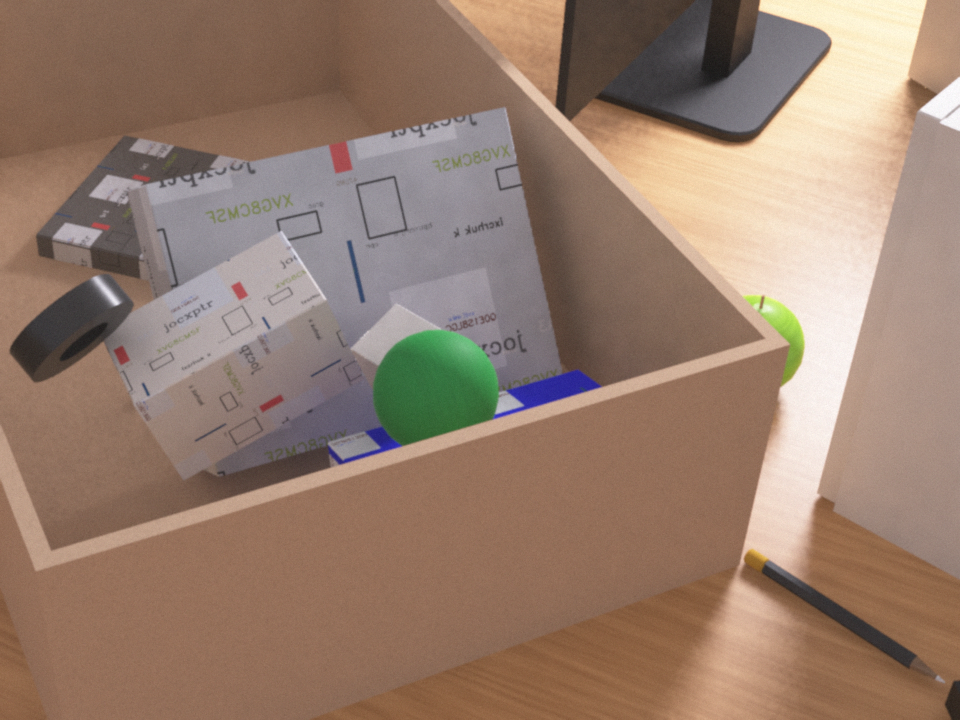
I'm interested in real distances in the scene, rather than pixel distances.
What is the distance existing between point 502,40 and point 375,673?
0.741 metres

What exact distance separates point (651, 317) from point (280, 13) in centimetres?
48.2

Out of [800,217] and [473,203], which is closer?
[473,203]

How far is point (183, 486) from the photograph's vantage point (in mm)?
975

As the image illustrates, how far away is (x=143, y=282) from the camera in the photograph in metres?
1.129

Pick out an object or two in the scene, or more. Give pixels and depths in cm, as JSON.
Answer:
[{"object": "ball", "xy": [433, 386], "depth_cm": 81.3}, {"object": "pencil", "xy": [838, 614], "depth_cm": 91.7}]

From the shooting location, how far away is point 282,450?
37.40 inches

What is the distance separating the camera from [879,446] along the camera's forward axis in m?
0.944

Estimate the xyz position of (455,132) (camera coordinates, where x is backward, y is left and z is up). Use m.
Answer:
(-0.987, 0.015, 0.140)

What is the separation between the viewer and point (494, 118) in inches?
39.25

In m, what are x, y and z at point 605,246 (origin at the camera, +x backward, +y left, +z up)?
(-0.985, -0.077, 0.070)

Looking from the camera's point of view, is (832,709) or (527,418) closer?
(527,418)

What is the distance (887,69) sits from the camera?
4.694 feet

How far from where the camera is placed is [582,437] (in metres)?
0.812

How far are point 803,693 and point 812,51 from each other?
72.3 centimetres

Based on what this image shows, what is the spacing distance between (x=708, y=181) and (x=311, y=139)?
1.048ft

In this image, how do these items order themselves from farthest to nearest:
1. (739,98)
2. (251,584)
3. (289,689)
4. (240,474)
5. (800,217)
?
(739,98)
(800,217)
(240,474)
(289,689)
(251,584)

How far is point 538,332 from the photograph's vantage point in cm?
101.4
